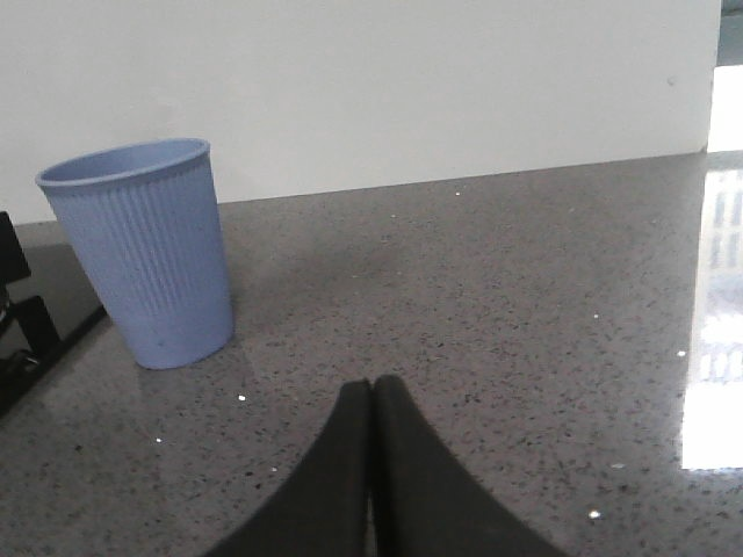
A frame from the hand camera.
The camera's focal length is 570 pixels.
> The light blue ribbed cup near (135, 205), left of the hand or right of it?
left
> How far must I push the gripper forward so the fingertips line up with the light blue ribbed cup, in cm? Just the number.
15.6
